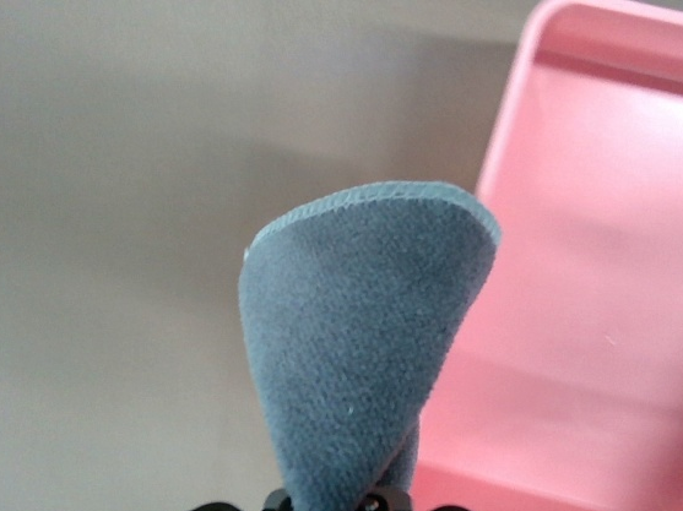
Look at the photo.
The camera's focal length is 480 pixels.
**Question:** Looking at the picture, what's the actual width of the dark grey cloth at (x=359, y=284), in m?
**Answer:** About 0.062 m.

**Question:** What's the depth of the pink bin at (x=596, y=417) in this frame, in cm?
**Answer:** About 33.8 cm.

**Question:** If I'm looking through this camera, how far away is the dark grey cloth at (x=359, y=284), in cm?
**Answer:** About 14.2 cm.

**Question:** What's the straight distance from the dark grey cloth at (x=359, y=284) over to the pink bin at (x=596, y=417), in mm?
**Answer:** About 269 mm.

